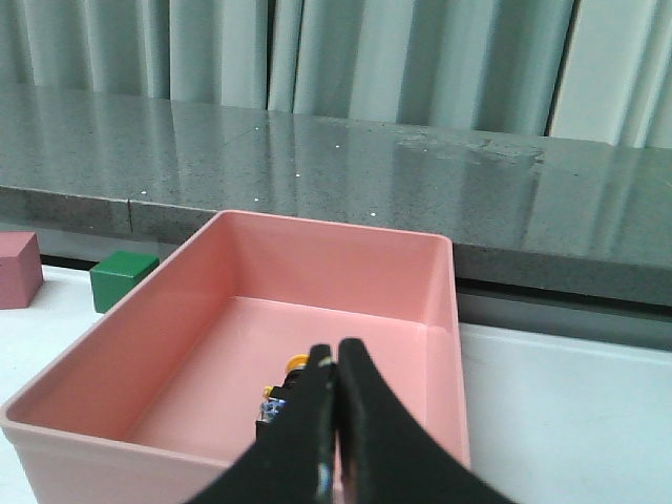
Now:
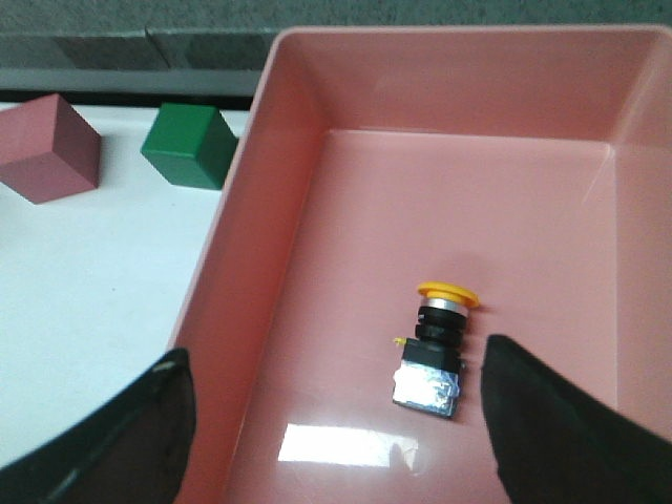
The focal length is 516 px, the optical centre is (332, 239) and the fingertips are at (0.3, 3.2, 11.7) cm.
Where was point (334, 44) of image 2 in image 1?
[255, 224]
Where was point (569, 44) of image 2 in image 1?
[394, 240]
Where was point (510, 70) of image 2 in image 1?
[362, 256]
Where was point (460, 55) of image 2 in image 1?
[333, 240]
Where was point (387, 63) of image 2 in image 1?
[287, 243]
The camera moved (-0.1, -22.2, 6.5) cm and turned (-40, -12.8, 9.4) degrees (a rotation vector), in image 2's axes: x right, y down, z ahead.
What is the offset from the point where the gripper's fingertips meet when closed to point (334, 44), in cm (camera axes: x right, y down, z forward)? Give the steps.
Match in image 1: (255, 224)
Lens distortion: small
Corrected for the turn = (255, 224) rotated by (40, 12.8, -9.4) degrees = (331, -208)
Parallax in y = -208 − 44 = -252 px
Pixels from centre = -208 − 239 = -447 px
Depth = (focal length × move down − pixels from centre × move ahead) / parallax = (516 × (-22.2) − (-447) × 6.5) / (-252) = (-11455.2 − (-2905.5)) / (-252) = -8549.7 / (-252) = 33.9 cm
Right of the camera = (x − centre x) × depth / focal length = (334 − 332) × 33.9 / 516 = 0.1 cm
Down from the camera = (y − centre y) × depth / focal length = (44 − 239) × 33.9 / 516 = -12.8 cm
From the fingertips = (right, down, depth) − fingertips = (0.1, -12.8, 33.9) − (0.3, 3.2, 11.7) = (-0.2, -16.0, 22.2) cm
Between the fingers? no
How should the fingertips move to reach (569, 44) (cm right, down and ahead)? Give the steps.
Match in image 1: (394, 240)
Lens distortion: small
Corrected for the turn = (394, 240) rotated by (40, 12.8, -9.4) degrees = (523, -237)
Parallax in y = -237 − 44 = -281 px
Pixels from centre = -237 − 239 = -476 px
Depth = (focal length × move down − pixels from centre × move ahead) / parallax = (516 × (-22.2) − (-476) × 6.5) / (-281) = (-11455.2 − (-3094)) / (-281) = -8361.2 / (-281) = 29.8 cm
Right of the camera ≈ 13.6 cm
Down from the camera ≈ -11.2 cm
From the fingertips = (right, down, depth) − fingertips = (13.6, -11.2, 29.8) − (0.3, 3.2, 11.7) = (13.3, -14.4, 18.1) cm
Between the fingers? no
